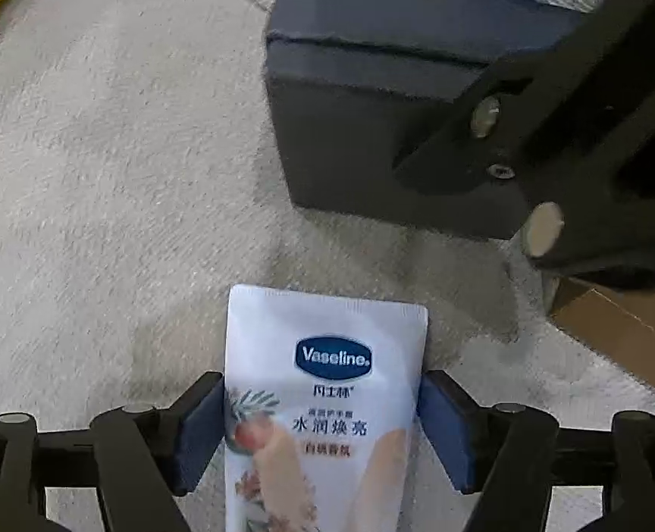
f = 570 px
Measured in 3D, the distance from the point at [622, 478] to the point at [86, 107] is 0.191 m.
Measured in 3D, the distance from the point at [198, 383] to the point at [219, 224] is 0.062 m.
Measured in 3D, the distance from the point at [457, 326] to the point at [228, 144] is 0.096 m.
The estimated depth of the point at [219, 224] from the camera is 0.179 m.
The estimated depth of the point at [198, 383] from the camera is 0.133 m.
